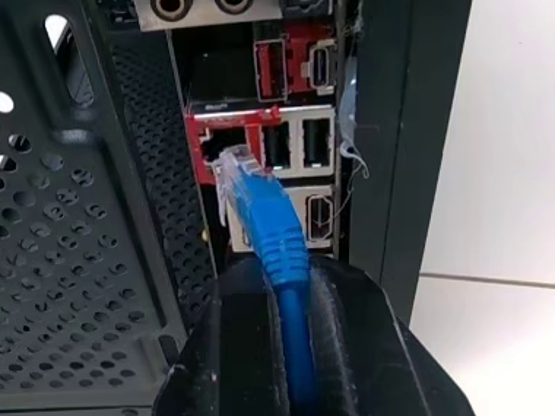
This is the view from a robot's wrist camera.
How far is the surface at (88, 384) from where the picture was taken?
8 in

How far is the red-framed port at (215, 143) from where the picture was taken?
5 in

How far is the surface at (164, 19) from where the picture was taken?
4 in

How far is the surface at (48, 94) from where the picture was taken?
5 in

